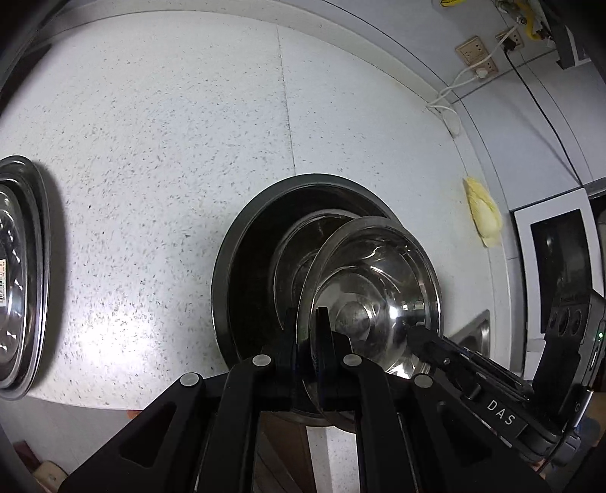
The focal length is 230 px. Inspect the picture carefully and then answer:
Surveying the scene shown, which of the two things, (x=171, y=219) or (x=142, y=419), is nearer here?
(x=142, y=419)

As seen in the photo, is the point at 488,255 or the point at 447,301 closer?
the point at 447,301

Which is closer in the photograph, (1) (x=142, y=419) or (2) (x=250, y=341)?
(1) (x=142, y=419)

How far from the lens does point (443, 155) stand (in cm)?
42.5

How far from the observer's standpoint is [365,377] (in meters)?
0.067

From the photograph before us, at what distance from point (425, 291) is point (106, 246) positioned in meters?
0.233

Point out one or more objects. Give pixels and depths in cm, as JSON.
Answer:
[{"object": "bowl", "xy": [375, 288], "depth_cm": 15.8}, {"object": "counter", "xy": [171, 152], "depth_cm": 15.7}]

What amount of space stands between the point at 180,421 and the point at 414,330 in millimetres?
148

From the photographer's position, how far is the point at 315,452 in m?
0.166

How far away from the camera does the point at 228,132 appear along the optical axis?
0.186 metres

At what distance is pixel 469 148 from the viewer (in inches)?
18.78

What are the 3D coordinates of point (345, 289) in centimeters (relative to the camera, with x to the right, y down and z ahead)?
(2.7, 2.2, 15.0)

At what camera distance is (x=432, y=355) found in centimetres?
12.6

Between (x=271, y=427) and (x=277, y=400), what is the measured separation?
13.2 cm

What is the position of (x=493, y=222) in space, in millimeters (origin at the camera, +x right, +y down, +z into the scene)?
(430, -74, 396)

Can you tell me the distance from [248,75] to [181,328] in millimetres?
274

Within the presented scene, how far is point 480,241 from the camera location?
0.437 m

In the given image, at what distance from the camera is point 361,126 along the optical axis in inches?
11.15
